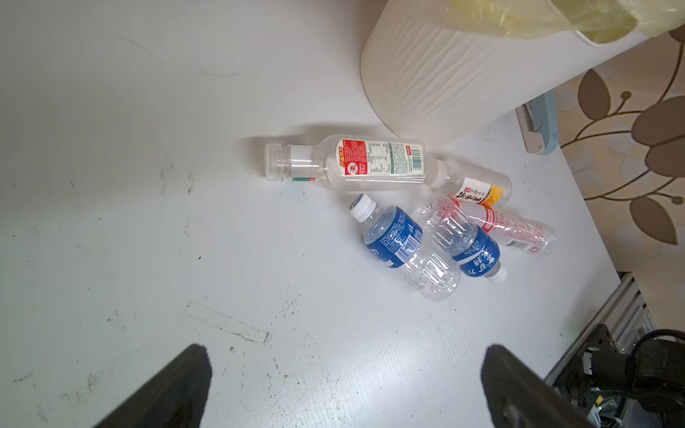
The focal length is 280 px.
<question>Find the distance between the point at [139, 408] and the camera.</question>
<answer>Somewhere near 6.9 cm.</answer>
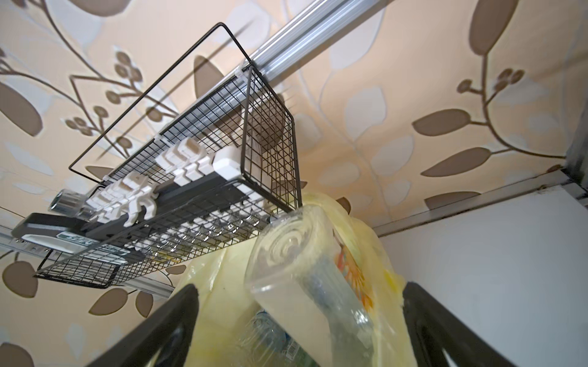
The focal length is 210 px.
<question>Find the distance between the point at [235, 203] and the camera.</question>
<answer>Somewhere near 18.6 cm.</answer>
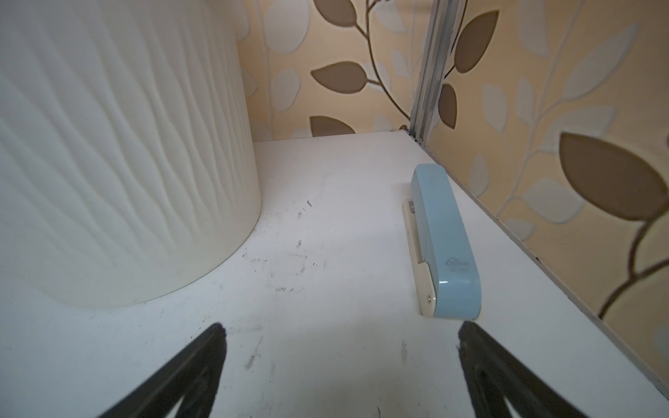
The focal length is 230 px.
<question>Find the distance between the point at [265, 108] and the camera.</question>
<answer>Somewhere near 45.5 cm.</answer>
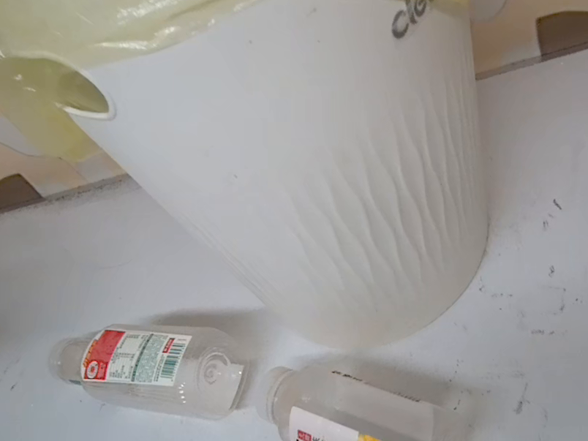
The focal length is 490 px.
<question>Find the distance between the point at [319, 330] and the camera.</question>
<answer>Somewhere near 38.6 cm.</answer>
